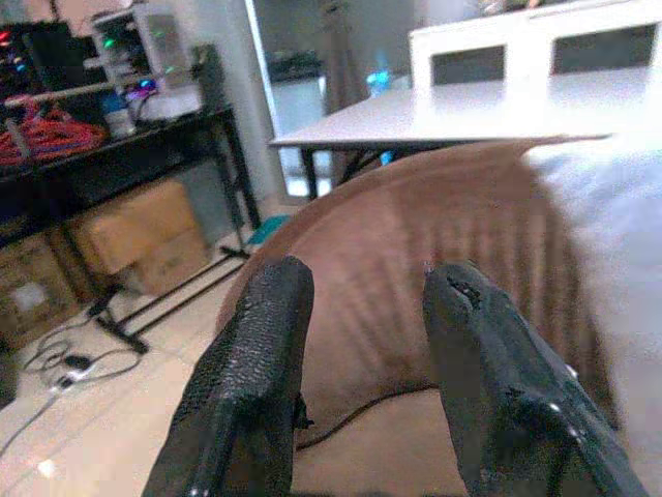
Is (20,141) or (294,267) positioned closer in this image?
(294,267)

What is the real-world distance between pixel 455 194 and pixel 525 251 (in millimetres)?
132

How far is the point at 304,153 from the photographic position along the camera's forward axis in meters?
0.992

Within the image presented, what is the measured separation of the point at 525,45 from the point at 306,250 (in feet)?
3.150

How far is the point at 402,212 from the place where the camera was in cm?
65.9

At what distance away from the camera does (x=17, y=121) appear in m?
1.258

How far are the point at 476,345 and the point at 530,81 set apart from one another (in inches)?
50.21

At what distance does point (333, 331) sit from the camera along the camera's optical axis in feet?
2.047

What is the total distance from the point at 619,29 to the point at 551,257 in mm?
831

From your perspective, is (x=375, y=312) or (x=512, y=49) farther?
(x=512, y=49)

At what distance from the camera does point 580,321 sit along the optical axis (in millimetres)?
564

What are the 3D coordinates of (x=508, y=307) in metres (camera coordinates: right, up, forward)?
(0.031, -0.011, 0.075)

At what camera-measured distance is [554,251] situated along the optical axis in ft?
1.888

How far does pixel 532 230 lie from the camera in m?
0.591

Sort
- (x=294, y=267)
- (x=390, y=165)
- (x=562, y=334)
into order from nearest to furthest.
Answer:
(x=294, y=267)
(x=562, y=334)
(x=390, y=165)

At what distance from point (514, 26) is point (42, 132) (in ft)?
4.670

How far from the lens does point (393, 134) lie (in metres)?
0.872

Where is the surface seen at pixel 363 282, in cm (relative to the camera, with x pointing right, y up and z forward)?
(4.4, -5.3, 64.1)

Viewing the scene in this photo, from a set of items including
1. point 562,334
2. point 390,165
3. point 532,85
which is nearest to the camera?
point 562,334

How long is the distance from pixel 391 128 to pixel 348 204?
32.3 centimetres

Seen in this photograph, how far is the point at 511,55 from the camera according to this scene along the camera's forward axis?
3.888ft

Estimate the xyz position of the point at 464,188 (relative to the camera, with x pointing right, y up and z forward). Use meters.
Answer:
(0.199, 0.089, 0.638)

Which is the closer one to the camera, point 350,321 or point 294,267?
point 294,267
